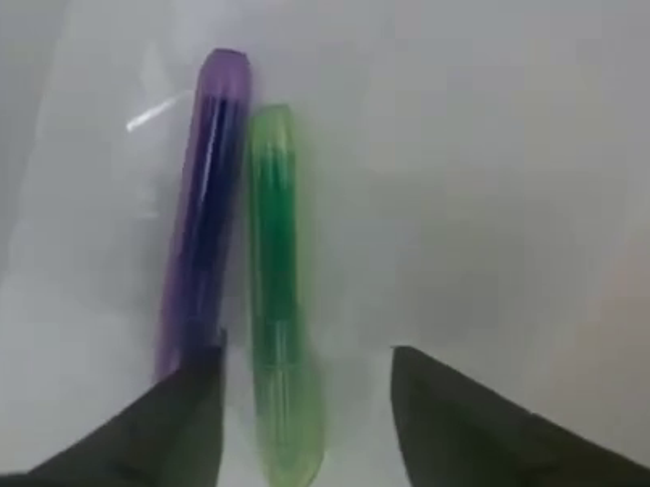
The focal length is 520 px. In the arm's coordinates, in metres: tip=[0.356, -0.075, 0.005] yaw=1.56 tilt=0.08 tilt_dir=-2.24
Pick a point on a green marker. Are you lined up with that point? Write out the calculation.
Green marker: at (283, 294)
Going straight down, the gripper lands at: (309, 352)
Offset right in the image: about -0.006 m
Offset up in the image: about 0.015 m
Image right, in the arm's axes = (cos(yaw), sin(yaw)) = (cos(1.56), sin(1.56)) = (0.011, 1.000)
Image up, in the arm's axes = (-sin(yaw), cos(yaw)) = (-1.000, 0.011)
Move = offset right * image right + offset up * image up = -0.006 * (0.011, 1.000) + 0.015 * (-1.000, 0.011) = (-0.015, -0.006) m
New position = tip + move = (0.356, -0.075) + (-0.015, -0.006) = (0.341, -0.081) m
Distance to move = sqrt((-0.015)^2 + (-0.006)^2) = 0.016 m
Lined up (within 0.02 m)? 0.016 < 0.02, so yes
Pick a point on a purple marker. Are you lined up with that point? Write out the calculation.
Purple marker: at (204, 215)
Going straight down, the gripper lands at: (309, 352)
Offset right in the image: about -0.022 m
Offset up in the image: about 0.032 m
Image right, in the arm's axes = (cos(yaw), sin(yaw)) = (cos(1.56), sin(1.56)) = (0.011, 1.000)
Image up, in the arm's axes = (-sin(yaw), cos(yaw)) = (-1.000, 0.011)
Move = offset right * image right + offset up * image up = -0.022 * (0.011, 1.000) + 0.032 * (-1.000, 0.011) = (-0.032, -0.022) m
New position = tip + move = (0.356, -0.075) + (-0.032, -0.022) = (0.324, -0.097) m
Distance to move = sqrt((-0.032)^2 + (-0.022)^2) = 0.039 m
Lined up (within 0.02 m)? 0.039 >= 0.02, so no
